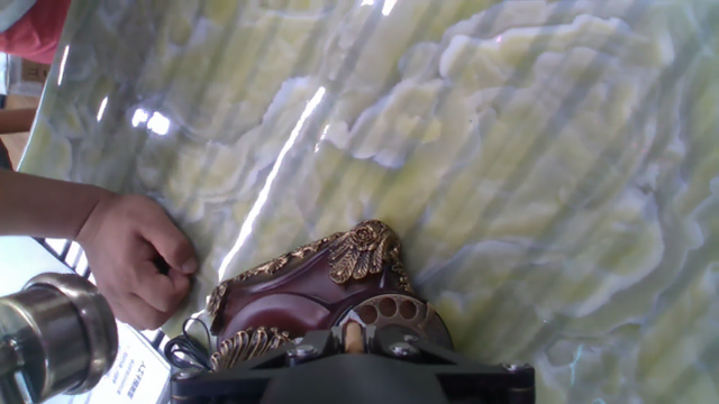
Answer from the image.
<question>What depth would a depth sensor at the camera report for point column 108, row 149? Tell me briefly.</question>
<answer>Roughly 20.4 inches.</answer>
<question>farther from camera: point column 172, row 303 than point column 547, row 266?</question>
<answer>Yep</answer>
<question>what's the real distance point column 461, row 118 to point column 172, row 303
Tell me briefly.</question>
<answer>About 11.9 inches, straight-line.</answer>
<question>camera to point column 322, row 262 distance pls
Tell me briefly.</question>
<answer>Looks like 14.4 inches.</answer>
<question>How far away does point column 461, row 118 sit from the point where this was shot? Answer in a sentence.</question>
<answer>That's 14.3 inches.</answer>
